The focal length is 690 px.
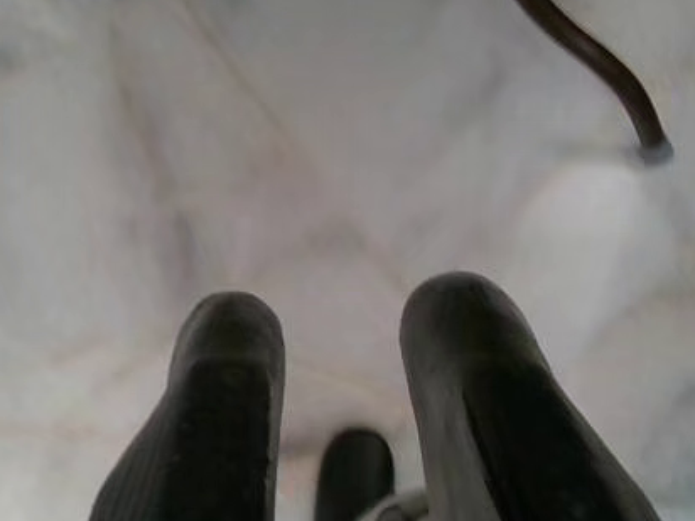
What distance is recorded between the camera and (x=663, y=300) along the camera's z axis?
2.282 feet

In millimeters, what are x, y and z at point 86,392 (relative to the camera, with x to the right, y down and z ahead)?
(-244, 123, 621)

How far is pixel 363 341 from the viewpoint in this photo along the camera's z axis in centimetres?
65.8

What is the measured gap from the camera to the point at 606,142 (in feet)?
2.359

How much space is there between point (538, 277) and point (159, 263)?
37.0cm

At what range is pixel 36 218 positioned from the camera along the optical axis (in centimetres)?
64.1

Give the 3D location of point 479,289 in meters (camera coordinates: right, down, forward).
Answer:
(0.019, 0.004, 0.099)

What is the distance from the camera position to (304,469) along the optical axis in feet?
2.075

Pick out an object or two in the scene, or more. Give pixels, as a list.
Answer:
- floor (9, 142)

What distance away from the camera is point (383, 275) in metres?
0.669

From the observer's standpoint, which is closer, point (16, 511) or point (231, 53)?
point (16, 511)

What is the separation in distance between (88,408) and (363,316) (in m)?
0.274

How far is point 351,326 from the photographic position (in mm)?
659

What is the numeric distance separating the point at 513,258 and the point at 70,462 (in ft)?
1.530

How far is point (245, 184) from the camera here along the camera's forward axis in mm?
668

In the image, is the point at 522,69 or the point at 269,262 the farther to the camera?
the point at 522,69

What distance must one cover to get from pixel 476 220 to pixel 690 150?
0.240m

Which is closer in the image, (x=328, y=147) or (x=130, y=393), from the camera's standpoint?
(x=130, y=393)
